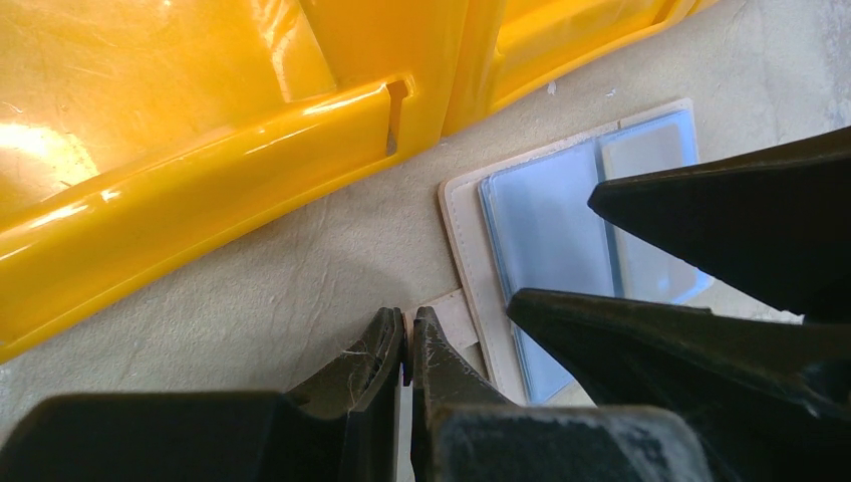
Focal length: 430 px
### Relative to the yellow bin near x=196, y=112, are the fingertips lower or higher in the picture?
lower

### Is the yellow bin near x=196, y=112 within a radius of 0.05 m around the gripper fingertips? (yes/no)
no

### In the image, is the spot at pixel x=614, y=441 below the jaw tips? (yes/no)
yes

